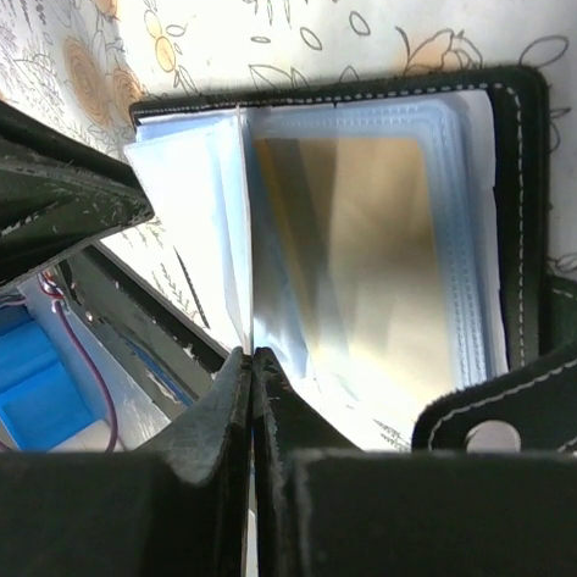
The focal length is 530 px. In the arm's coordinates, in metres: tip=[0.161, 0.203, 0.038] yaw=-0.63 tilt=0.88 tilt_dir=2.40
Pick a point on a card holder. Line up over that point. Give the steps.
Card holder: pixel (543, 405)
Spot straight below the gripper: (329, 305)
Offset right in the picture ≈ 0.065 m
Offset up in the picture ≈ 0.044 m, after correcting for the viewing angle (in raw pixels, the point is below the landing spot)
Picture right, in the arm's axes = (cos(yaw), sin(yaw)) = (cos(-0.63), sin(-0.63)) = (0.808, -0.589)
Picture up, in the arm's axes = (-sin(yaw), cos(yaw)) = (0.589, 0.808)
Move = offset right × picture right + offset up × picture up = 0.065 × (0.808, -0.589) + 0.044 × (0.589, 0.808) = (0.078, -0.003) m
New position = tip + move = (0.161, 0.203) + (0.078, -0.003) = (0.239, 0.200) m
Length of the move = √(0.078² + (-0.003)²) = 0.078 m
Lined up before the move (within 0.02 m)? 0.078 ≥ 0.02, so no
